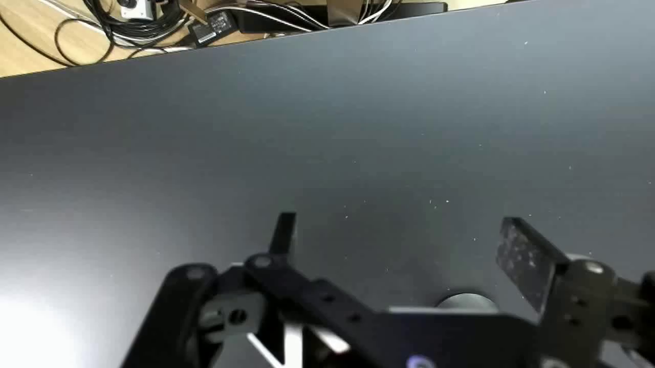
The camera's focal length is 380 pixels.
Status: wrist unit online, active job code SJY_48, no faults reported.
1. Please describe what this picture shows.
A black robot gripper is held over a dark, mostly bare tabletop, with a tangle of cables on a light wooden surface beyond its edge.
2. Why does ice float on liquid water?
Ice floats because water expands as it freezes, making ice less dense than liquid water.
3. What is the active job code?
The active job code is SJY_48.
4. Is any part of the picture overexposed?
Yes, the lower left corner has a bright white glare.
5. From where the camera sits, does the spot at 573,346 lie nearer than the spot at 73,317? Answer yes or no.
yes
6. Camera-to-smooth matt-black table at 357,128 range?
approximately 17.1 in
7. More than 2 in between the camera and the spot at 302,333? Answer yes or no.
yes
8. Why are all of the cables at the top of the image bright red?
They aren't red; the cables there are mainly black and white.
